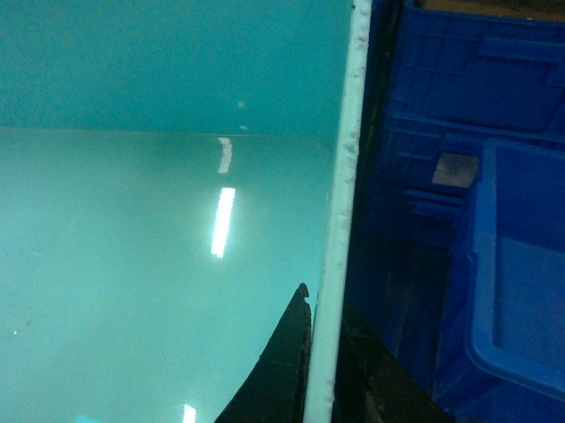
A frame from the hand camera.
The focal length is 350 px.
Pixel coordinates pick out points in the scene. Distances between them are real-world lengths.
distance the spot at (270, 175) and the spot at (24, 398)
I'd say 14.6 centimeters.
Which is at a greater distance from the camera, the spot at (428, 155) or the spot at (33, 259)?
Looks like the spot at (428, 155).
Tell me the distance from the viewpoint to the spot at (270, 175).
Around 17.1 centimeters.
